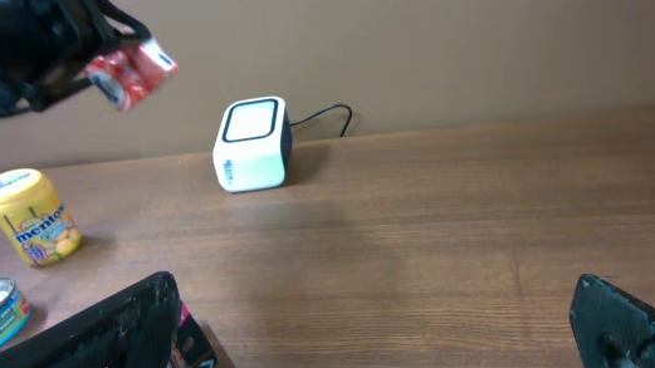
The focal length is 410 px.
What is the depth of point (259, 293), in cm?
36.5
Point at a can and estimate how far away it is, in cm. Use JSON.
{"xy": [4, 308], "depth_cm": 35.4}
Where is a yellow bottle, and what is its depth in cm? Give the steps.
Pixel: (20, 195)
Opposite edges: (7, 172), (56, 260)
Size in pixels = sqrt((56 - 7)^2 + (260 - 172)^2) = 101 px
True size: about 10.8 cm
Distance = focal length * true size / size in pixels = 410 * 10.8 / 101 = 43.8 cm
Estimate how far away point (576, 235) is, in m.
0.372
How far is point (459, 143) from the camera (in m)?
0.569
